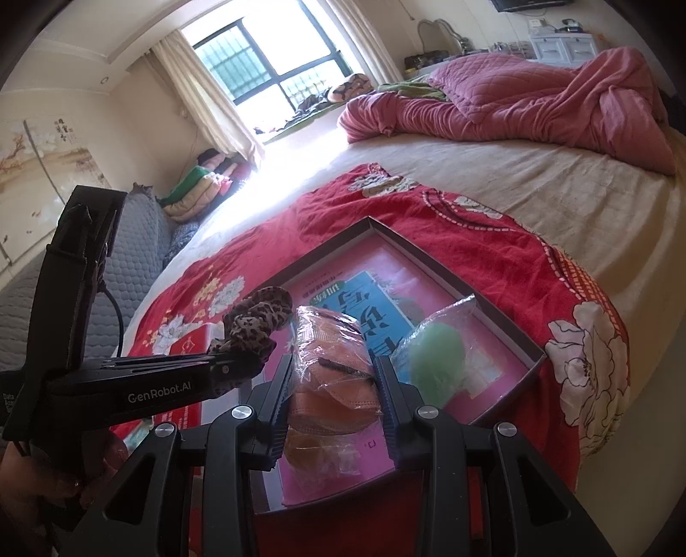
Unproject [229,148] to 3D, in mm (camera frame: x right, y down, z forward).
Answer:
(-1104, -1472, 2237)

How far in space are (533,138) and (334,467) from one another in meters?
0.62

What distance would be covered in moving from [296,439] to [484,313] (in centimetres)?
16.8

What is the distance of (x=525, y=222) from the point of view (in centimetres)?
24.5

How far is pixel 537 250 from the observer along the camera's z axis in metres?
0.20

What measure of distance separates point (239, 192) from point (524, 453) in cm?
183.9

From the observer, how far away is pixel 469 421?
5.80 inches

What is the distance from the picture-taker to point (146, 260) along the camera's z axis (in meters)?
1.21

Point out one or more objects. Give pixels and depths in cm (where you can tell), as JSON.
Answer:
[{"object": "clear bag", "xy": [433, 356]}, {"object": "box", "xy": [422, 257], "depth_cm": 25.9}]

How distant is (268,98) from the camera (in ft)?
8.89

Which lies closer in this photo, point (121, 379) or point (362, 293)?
point (121, 379)

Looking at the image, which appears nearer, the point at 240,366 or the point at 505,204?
the point at 240,366

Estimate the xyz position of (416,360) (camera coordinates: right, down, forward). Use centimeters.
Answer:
(5.3, 4.4, 16.7)

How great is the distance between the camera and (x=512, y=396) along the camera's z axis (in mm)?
127

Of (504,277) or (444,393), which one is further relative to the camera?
(504,277)

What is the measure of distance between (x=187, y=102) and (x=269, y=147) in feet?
3.59

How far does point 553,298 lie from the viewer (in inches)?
6.44

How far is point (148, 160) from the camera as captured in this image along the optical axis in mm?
2009
